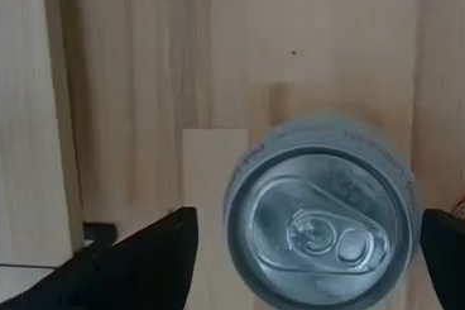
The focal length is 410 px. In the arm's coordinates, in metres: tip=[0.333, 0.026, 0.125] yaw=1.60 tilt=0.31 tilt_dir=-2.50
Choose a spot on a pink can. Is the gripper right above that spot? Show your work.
Pink can: at (321, 217)
Where the gripper would land: (317, 220)
Error right in the picture ≈ 0.001 m
Error up in the picture ≈ 0.001 m
Picture right, in the arm's axes = (cos(yaw), sin(yaw)) = (cos(1.60), sin(1.60)) = (-0.029, 1.000)
Picture up, in the arm's axes = (-sin(yaw), cos(yaw)) = (-1.000, -0.029)
Move = error right * picture right + error up * picture up = 0.001 * (-0.029, 1.000) + 0.001 * (-1.000, -0.029) = (-0.001, 0.001) m
Goal = tip + move = (0.333, 0.026) + (-0.001, 0.001) = (0.332, 0.027) m
Distance to move = sqrt((-0.001)^2 + 0.001^2) = 0.001 m
Lined up (within 0.02 m)? 0.001 < 0.02, so yes
